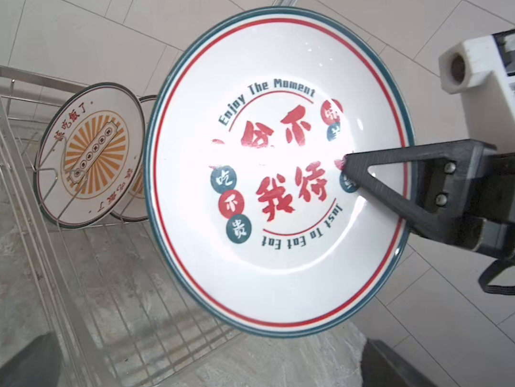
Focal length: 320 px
What's the approach distance from the fingertips to the plate seen at <281, 95>?
=> That'd be 15.8cm.
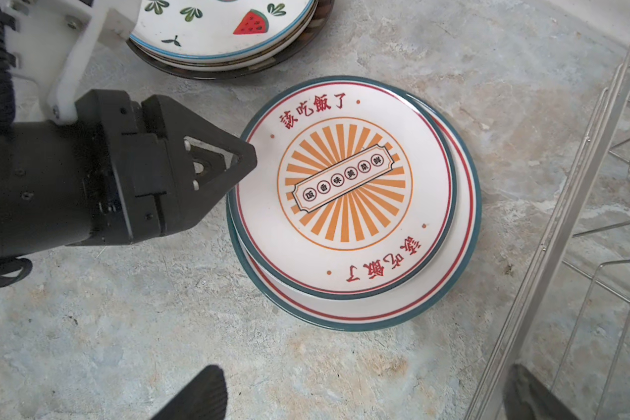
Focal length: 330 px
What's the approach distance from the fingertips to the dish rack seen at <605, 327>?
=> That'd be 12.3cm.
